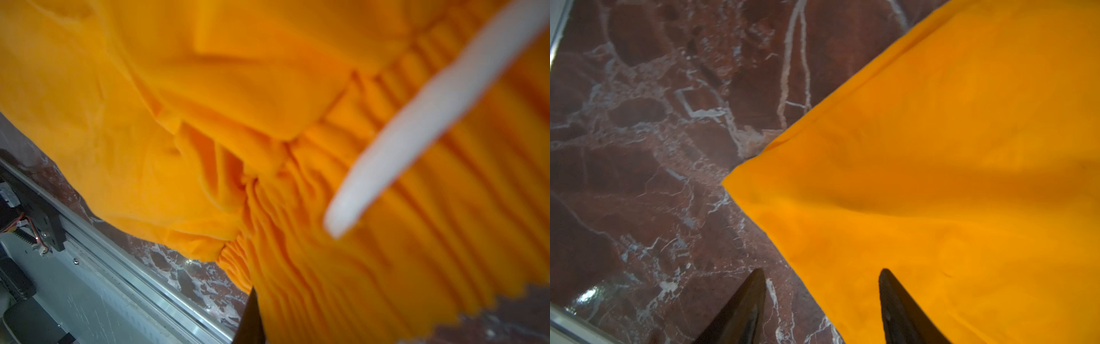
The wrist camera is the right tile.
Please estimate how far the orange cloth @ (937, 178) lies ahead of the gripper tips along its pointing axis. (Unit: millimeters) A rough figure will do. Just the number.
48
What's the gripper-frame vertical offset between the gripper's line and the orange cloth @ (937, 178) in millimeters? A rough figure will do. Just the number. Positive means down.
-27
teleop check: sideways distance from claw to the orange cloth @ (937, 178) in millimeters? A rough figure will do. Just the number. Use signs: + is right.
+75
